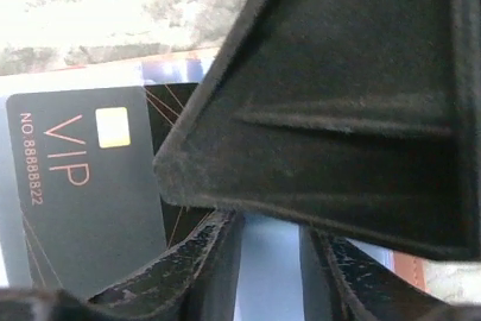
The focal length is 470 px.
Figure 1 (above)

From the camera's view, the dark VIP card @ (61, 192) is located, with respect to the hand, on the left.
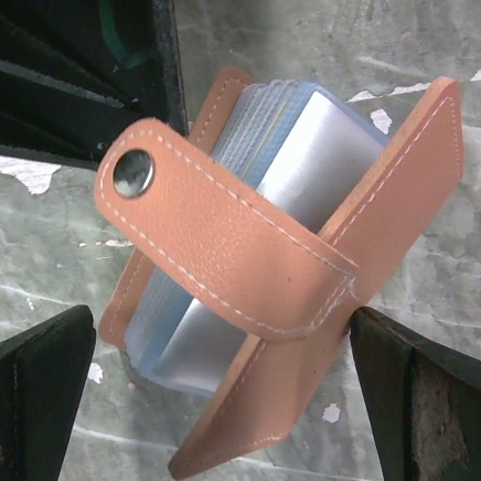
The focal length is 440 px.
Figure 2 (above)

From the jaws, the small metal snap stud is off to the left as seen in the photo.
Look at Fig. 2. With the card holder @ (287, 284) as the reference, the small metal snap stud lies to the left in the picture.
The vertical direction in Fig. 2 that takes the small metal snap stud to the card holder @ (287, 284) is down.
